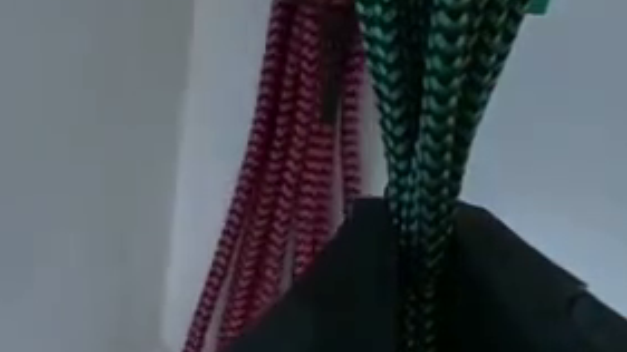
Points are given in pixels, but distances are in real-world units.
the spot at (139, 275) distance from the spot at (148, 94) = 0.04 m
range to the spot at (139, 275) = 0.16 m
the spot at (599, 76) depth = 0.13 m
